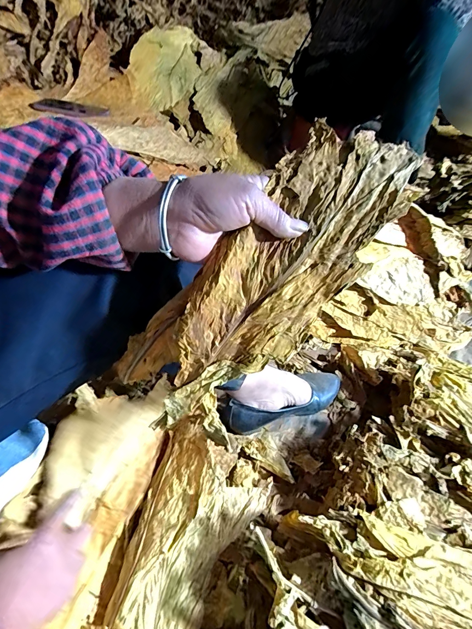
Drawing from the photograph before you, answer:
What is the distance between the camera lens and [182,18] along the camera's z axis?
111.0 centimetres

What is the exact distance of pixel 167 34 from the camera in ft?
3.40

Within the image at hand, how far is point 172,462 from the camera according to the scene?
1.639 feet

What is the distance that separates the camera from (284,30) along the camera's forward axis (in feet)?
4.40

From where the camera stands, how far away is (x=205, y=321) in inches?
10.67

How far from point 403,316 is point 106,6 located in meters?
1.14

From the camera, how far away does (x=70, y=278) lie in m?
0.29

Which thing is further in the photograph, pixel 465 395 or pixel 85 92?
pixel 85 92

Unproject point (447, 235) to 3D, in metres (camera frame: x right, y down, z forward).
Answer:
(0.437, -0.164, 0.653)

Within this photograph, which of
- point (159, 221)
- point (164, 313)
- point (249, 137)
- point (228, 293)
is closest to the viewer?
point (159, 221)

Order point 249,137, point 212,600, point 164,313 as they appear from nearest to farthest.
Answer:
point 164,313
point 212,600
point 249,137

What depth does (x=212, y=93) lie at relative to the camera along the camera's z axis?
43.60 inches

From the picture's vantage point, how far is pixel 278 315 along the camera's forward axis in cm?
27.1

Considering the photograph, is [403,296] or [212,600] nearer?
[212,600]

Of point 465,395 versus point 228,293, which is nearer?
point 228,293

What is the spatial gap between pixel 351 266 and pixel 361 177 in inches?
3.09

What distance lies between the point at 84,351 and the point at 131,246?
0.12 m

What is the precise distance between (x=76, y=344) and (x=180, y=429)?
0.956 feet

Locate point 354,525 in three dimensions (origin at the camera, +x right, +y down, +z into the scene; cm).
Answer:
(15.0, 26.8, 40.0)

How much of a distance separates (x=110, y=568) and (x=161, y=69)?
125.7cm

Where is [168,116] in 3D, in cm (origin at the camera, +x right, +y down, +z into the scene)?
(-20.7, -60.5, 96.4)

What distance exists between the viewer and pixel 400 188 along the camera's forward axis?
263mm

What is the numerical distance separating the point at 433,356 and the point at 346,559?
17.66 inches
